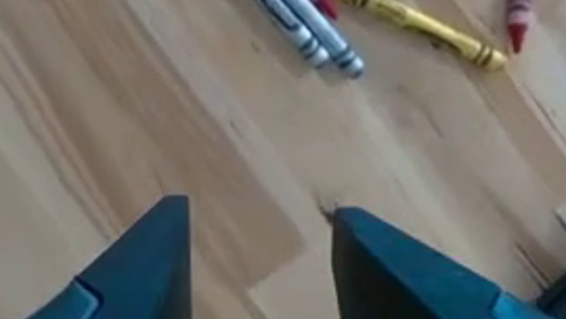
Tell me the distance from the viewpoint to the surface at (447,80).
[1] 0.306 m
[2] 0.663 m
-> [1] 0.306 m
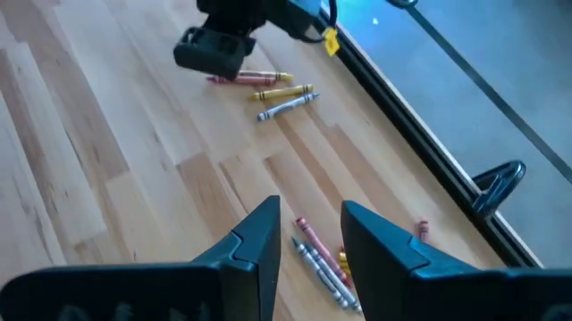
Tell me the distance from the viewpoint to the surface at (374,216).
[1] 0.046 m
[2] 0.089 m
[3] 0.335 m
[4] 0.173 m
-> [2] 0.089 m
